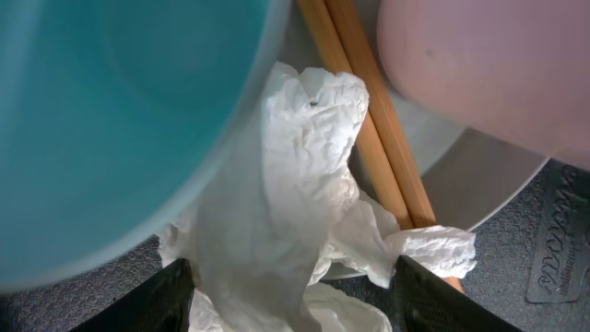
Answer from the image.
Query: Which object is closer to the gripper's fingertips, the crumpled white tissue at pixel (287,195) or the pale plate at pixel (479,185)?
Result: The crumpled white tissue
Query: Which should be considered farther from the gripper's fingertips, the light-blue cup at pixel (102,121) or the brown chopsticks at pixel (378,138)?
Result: The light-blue cup
